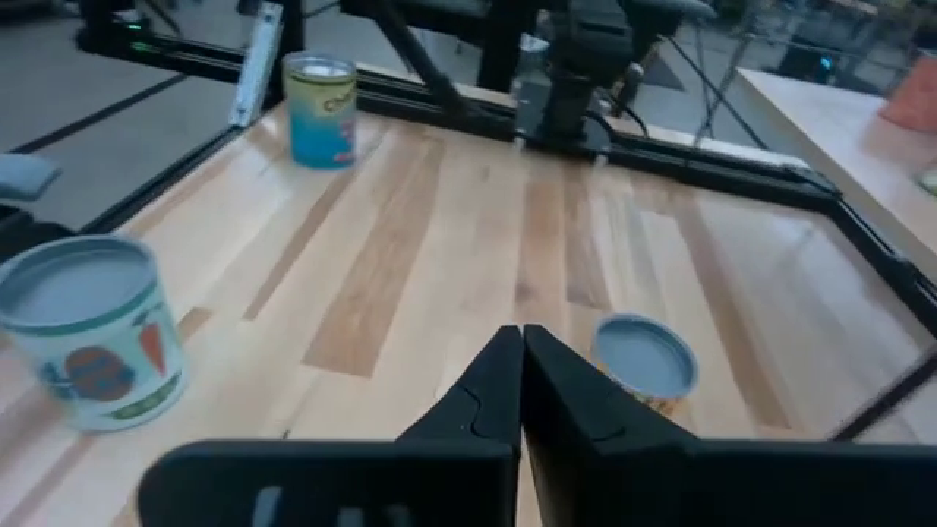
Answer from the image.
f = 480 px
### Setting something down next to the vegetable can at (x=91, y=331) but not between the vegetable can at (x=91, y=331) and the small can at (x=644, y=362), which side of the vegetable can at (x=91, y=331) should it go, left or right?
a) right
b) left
b

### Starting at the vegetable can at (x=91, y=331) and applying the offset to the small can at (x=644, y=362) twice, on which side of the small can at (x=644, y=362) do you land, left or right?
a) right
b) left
a

